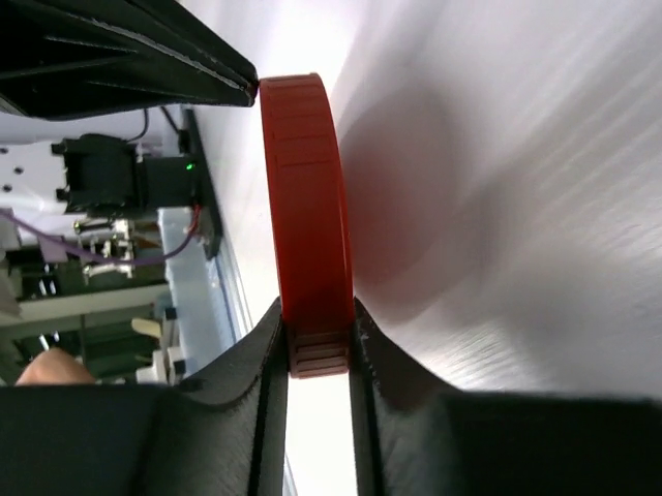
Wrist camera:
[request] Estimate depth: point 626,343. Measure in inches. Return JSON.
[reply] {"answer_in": 3.7}
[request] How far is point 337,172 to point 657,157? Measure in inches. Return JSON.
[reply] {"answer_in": 2.8}
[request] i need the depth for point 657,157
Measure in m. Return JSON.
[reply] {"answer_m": 0.084}
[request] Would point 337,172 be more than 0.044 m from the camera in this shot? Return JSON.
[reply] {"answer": true}
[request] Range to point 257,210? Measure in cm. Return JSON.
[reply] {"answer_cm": 33.5}
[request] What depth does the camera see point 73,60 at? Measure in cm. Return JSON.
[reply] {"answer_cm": 12.4}
